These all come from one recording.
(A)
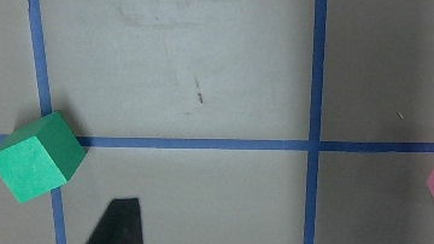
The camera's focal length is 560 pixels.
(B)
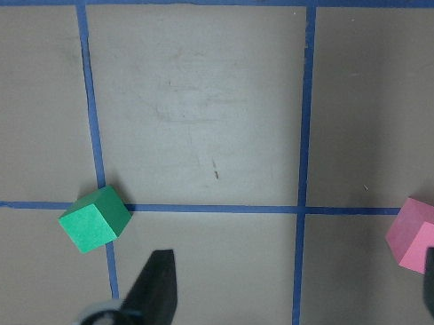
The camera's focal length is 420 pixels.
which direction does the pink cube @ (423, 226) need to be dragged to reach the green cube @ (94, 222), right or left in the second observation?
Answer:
Left
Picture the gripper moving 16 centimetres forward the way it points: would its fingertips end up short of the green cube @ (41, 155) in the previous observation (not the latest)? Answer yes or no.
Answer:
Yes
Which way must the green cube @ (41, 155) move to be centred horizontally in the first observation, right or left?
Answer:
Right
